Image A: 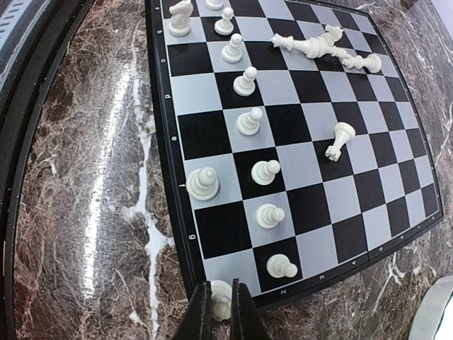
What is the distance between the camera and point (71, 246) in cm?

14.3cm

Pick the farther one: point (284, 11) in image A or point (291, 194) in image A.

Point (284, 11) in image A

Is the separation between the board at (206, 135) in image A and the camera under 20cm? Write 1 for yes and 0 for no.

1

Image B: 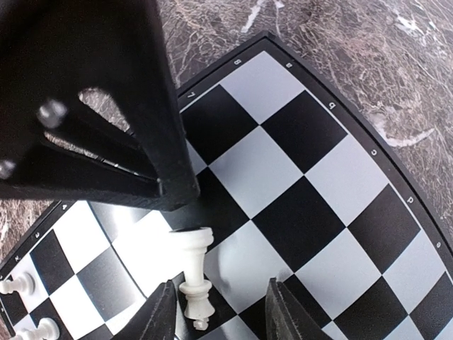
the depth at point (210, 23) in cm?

15.4cm

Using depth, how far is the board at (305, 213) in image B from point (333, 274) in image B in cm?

3.2cm

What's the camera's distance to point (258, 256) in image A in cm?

14.8cm

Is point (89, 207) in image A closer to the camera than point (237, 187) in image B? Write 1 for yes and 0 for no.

0

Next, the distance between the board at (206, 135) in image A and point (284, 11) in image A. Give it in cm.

16.0cm

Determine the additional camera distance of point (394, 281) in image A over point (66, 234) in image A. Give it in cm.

3.7cm

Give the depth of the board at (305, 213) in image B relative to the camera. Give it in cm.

10.2cm

